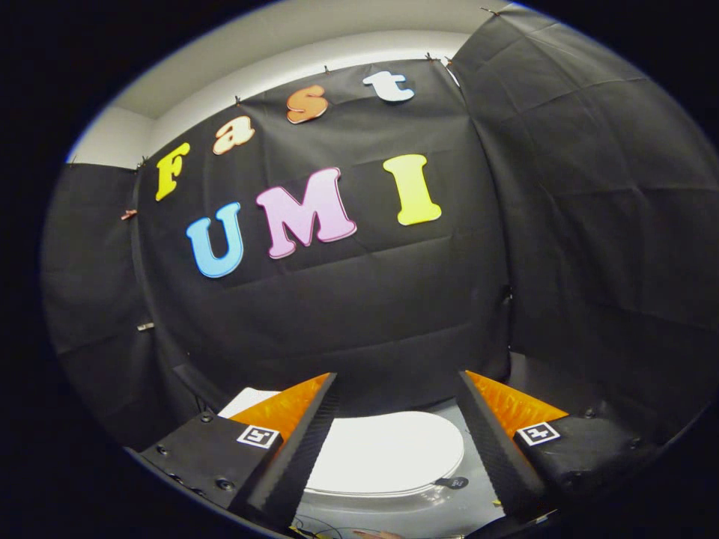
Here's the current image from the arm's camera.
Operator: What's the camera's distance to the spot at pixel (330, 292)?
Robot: 0.927 meters
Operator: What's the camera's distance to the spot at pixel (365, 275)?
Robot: 0.906 meters
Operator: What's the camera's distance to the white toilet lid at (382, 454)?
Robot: 0.454 meters
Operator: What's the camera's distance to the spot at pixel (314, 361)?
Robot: 0.965 meters
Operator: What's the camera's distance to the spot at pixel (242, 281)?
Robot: 0.970 meters
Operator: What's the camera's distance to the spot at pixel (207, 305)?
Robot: 1.006 meters
